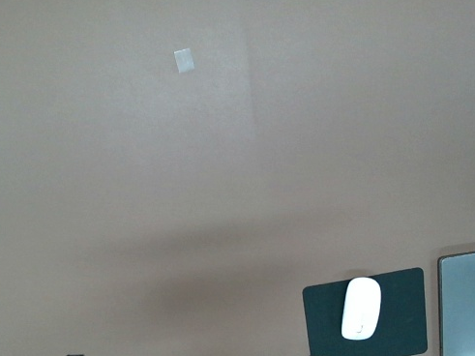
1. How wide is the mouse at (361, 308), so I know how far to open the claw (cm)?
6.1 cm
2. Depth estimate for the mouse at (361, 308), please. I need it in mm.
626 mm
